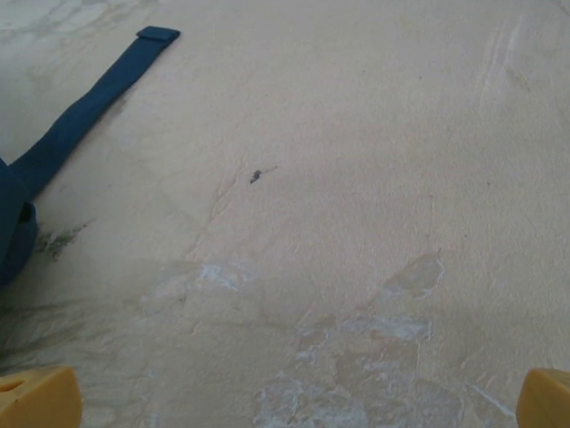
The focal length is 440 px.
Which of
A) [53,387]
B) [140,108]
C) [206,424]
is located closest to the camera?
[53,387]

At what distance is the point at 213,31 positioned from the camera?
0.980ft

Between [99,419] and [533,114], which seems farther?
[533,114]

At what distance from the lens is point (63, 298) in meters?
0.178

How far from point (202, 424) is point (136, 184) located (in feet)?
0.392

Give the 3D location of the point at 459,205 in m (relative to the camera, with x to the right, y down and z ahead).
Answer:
(0.075, -0.004, 0.187)

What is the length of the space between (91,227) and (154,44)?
149 mm

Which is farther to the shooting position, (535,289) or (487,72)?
(487,72)

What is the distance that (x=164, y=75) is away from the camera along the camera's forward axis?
27.1 centimetres

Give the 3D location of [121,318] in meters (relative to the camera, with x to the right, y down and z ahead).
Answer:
(-0.064, 0.041, 0.169)

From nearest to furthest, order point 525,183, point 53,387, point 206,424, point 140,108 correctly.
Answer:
point 53,387 → point 206,424 → point 525,183 → point 140,108

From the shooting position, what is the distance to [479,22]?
275 millimetres

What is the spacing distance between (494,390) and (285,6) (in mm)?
276

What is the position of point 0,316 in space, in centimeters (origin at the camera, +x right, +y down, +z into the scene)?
(-11.5, 4.1, 17.6)

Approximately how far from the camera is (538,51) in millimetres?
250

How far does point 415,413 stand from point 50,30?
1.119ft

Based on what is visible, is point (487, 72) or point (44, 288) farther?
point (487, 72)

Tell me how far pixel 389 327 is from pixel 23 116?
237 mm

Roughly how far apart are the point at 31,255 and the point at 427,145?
0.189m

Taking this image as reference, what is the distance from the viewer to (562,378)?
81 millimetres

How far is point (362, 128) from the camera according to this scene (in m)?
0.224

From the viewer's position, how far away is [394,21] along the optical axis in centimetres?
28.5

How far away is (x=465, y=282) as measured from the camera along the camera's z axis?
0.164 meters
